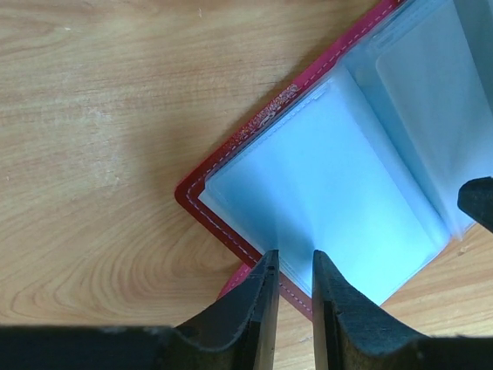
[request] gripper has to go left to reach the red cover at (192, 182)?
A) No
B) Yes
[reply] B
[request] how much further does the gripper need to advance to be level with the red cover at (192, 182)
[reply] 12 mm
